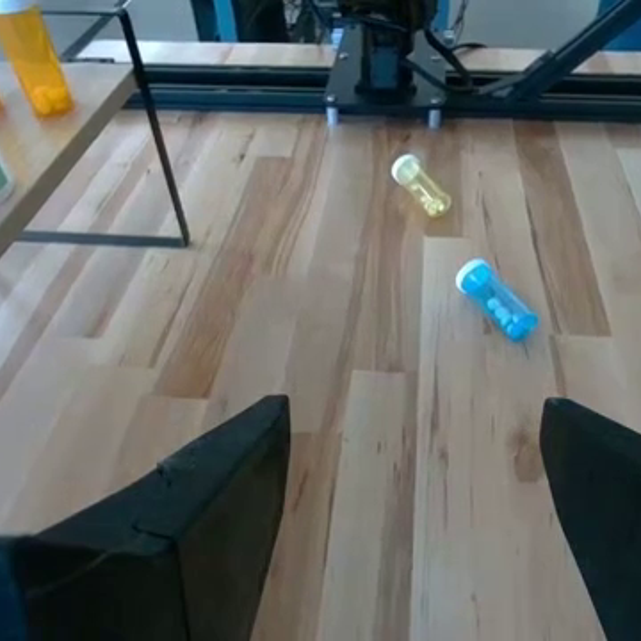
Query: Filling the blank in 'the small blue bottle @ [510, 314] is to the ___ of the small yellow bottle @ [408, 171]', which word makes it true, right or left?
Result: right
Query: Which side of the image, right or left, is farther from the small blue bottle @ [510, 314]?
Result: left
